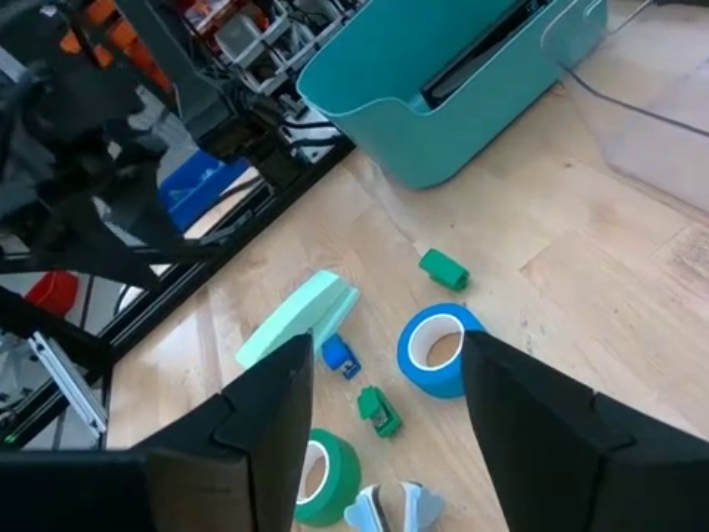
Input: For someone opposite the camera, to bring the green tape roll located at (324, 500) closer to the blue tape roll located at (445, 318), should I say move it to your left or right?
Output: left
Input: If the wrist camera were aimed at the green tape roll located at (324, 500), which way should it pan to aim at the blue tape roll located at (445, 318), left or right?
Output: right
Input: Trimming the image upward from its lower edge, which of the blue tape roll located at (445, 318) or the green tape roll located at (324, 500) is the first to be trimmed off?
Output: the green tape roll
